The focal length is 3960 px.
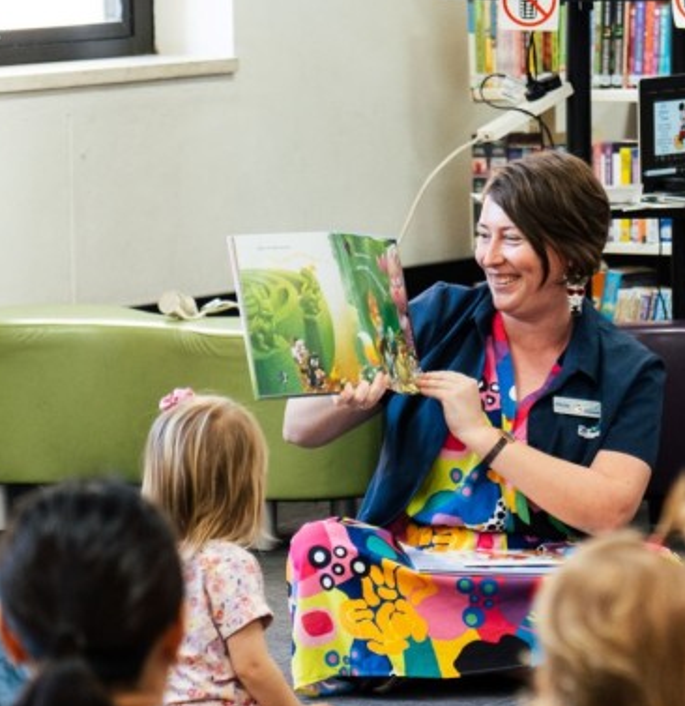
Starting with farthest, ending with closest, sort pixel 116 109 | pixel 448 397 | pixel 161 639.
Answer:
pixel 116 109 > pixel 448 397 > pixel 161 639

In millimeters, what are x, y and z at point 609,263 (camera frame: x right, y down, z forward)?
(781, -263, 11615)

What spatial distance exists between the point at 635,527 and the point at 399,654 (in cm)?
229

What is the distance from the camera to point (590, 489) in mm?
6602

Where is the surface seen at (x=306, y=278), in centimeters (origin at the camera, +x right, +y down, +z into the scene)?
(-6, -12, 653)

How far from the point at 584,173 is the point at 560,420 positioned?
1.42ft

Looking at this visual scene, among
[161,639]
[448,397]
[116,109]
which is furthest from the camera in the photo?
[116,109]

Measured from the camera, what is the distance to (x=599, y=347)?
22.6ft

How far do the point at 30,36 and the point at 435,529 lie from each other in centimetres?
354

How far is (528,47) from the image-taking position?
11250 millimetres

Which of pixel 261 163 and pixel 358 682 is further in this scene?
pixel 261 163

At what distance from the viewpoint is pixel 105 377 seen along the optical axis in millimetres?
9132

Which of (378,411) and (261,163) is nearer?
(378,411)

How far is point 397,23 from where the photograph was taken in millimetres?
11238

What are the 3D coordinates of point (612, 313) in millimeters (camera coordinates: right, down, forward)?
(760, -110, 11141)

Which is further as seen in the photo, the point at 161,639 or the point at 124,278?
the point at 124,278

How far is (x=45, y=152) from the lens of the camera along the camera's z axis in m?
9.84

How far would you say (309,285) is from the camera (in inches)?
257

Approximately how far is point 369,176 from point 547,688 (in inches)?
328

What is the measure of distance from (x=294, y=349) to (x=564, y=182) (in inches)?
25.2

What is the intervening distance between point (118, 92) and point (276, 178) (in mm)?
809

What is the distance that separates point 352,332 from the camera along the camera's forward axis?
21.7ft

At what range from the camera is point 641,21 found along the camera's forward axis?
1097cm
